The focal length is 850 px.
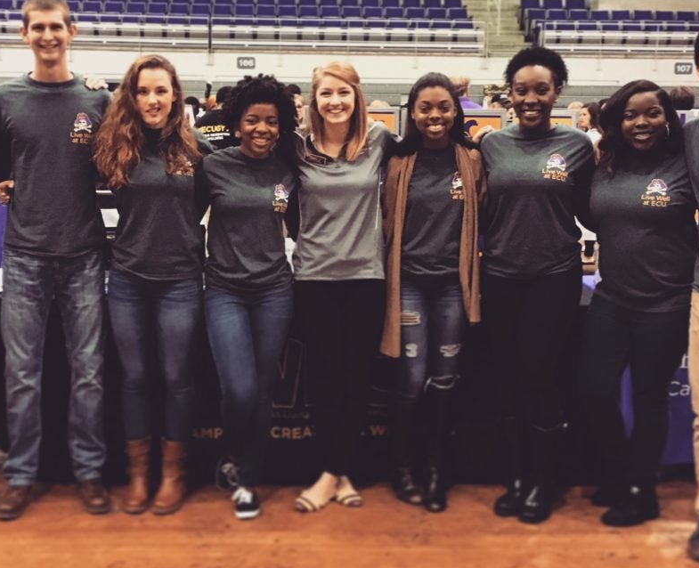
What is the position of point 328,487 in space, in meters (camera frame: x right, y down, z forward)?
(-0.08, 0.73, 3.03)

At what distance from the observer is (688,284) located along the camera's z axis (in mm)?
2746

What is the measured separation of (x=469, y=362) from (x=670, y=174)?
96 centimetres

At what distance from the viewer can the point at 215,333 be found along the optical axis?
2834 millimetres

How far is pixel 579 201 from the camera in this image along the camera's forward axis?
285 cm

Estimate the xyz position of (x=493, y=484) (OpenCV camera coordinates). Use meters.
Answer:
(0.55, 0.76, 3.25)

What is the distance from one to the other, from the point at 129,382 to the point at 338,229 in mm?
889

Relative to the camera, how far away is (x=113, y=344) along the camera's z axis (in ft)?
10.0

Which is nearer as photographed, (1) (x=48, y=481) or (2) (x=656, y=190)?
(2) (x=656, y=190)

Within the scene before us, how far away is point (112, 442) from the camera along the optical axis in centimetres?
313

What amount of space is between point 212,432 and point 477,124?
3699 millimetres

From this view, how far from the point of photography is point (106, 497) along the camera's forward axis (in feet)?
9.66

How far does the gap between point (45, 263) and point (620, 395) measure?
2.06m

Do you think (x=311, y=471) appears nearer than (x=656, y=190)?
No

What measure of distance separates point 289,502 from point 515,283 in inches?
44.0

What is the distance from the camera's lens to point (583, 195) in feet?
9.29

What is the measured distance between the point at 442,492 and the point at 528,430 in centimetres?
38

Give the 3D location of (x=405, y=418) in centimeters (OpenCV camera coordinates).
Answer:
(20, 48, 301)

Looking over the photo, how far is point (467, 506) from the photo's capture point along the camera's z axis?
10.0 ft

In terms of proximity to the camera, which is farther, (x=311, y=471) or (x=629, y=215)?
(x=311, y=471)

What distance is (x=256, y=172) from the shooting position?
2.82 meters
